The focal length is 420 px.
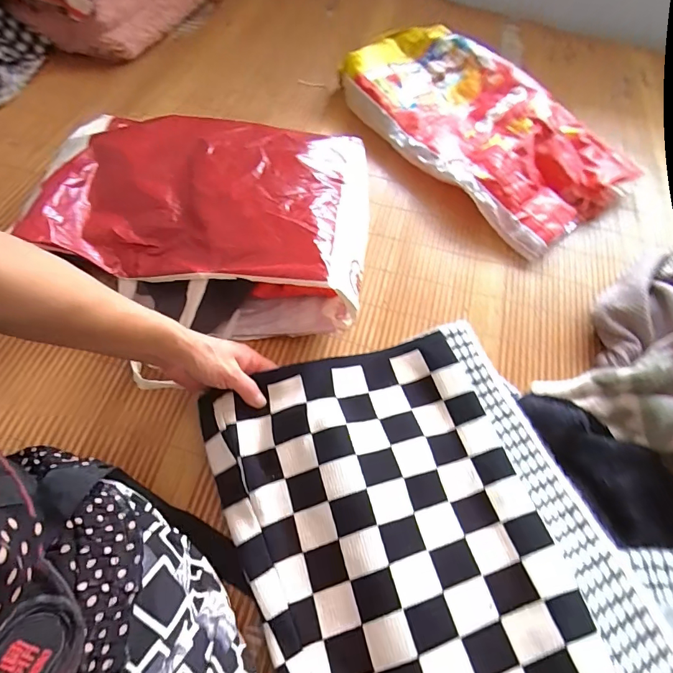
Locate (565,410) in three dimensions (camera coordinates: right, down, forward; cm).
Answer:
(26.2, 8.4, 47.5)

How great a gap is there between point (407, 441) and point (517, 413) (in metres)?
0.14

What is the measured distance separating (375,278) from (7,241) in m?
0.41

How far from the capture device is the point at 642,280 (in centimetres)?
54.3

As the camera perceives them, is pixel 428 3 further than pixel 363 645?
Yes

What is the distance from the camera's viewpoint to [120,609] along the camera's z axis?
28.3 centimetres

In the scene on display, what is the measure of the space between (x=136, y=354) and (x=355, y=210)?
327 millimetres

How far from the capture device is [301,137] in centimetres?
59.7

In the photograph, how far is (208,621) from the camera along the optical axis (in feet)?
1.08

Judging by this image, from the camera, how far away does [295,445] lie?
1.384ft

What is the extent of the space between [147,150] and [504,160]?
20.15 inches

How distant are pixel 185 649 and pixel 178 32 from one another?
41.56 inches

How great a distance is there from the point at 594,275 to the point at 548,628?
18.78 inches

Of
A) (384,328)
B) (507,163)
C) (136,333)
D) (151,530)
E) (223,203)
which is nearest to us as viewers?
(151,530)

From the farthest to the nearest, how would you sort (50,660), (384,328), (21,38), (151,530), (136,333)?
(21,38) → (384,328) → (136,333) → (151,530) → (50,660)

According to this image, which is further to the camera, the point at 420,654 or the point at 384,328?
the point at 384,328

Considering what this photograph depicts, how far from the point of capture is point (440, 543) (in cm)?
38.1

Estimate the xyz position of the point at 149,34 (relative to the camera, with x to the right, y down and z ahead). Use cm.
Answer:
(-36.3, -58.7, 80.9)

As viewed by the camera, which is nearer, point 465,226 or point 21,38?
point 465,226

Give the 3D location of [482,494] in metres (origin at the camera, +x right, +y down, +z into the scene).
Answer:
(0.143, 0.154, 0.407)

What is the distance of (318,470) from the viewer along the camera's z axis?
411 mm

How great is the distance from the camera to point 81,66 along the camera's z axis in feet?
2.69

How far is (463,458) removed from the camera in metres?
0.43
